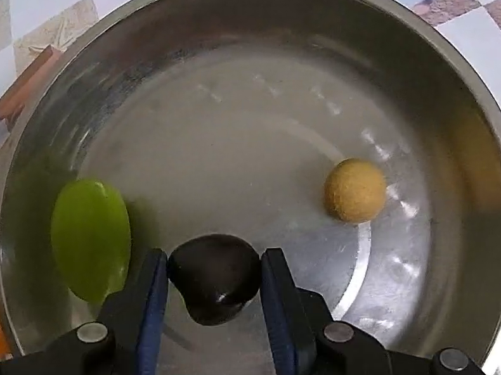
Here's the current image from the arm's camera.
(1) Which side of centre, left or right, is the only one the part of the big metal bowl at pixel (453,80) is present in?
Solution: Right
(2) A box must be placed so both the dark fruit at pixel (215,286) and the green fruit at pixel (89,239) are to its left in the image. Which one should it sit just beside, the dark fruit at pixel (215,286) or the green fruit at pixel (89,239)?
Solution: The dark fruit
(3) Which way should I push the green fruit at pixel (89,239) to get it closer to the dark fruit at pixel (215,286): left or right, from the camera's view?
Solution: Right
